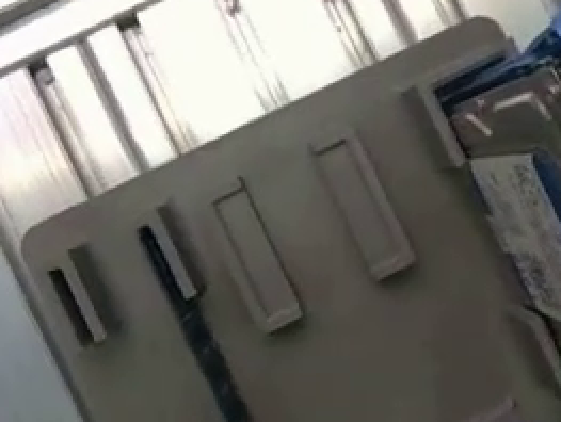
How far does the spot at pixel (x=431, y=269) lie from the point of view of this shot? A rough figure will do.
The camera is 33 cm from the spot at pixel (x=431, y=269).
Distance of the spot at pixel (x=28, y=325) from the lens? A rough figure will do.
That's 35 cm.
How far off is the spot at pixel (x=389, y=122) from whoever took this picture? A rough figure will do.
The camera is 33 cm from the spot at pixel (x=389, y=122).
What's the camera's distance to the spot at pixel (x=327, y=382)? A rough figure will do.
Estimated at 34 cm.
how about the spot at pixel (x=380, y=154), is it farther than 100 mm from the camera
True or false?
true
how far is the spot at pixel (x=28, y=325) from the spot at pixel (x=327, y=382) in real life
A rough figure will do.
Best guess: 12 cm.
